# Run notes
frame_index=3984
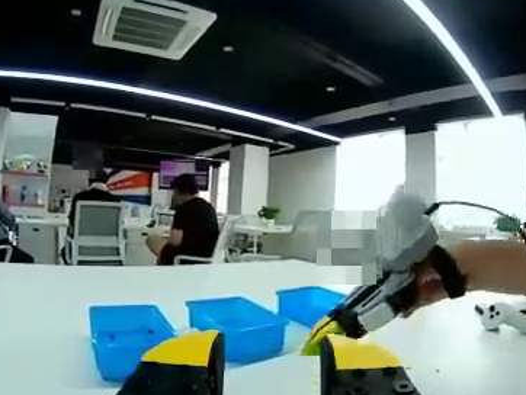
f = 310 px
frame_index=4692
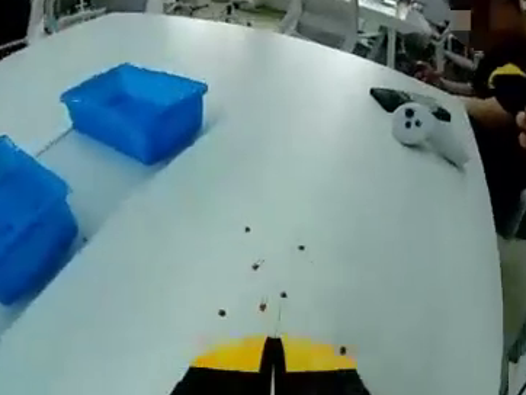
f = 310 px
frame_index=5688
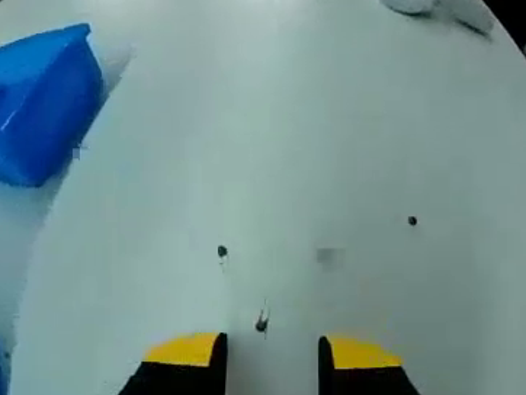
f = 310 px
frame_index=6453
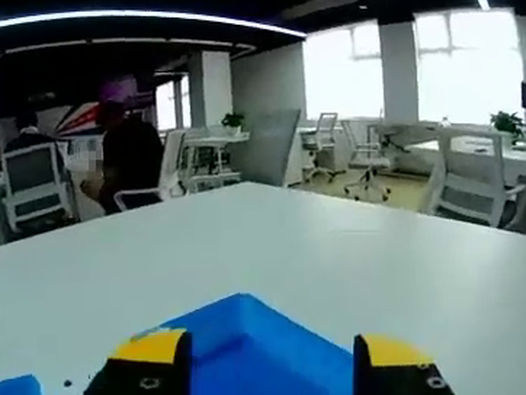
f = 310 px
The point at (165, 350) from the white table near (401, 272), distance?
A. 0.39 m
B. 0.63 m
A
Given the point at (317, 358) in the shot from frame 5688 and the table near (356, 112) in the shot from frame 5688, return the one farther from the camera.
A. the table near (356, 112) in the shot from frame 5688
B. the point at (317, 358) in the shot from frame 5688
A
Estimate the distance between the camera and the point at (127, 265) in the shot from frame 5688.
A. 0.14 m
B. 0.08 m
A
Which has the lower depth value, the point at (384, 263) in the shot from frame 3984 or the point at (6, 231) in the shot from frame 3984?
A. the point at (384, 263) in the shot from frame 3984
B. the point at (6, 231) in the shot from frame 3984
A
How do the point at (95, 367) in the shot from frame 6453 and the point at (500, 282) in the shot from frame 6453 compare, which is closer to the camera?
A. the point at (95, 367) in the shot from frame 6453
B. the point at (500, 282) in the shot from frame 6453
A
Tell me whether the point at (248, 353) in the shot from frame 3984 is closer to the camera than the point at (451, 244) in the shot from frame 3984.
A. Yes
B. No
B
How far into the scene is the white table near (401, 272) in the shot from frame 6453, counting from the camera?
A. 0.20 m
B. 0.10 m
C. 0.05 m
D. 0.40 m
D
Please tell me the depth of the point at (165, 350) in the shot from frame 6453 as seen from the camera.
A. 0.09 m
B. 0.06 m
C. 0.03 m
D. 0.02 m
A
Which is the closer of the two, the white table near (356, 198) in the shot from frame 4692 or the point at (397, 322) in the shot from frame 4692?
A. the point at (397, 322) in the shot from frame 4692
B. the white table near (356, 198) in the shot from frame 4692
A
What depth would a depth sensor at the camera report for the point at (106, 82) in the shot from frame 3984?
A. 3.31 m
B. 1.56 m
A
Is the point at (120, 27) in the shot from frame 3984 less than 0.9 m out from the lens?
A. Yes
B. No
B
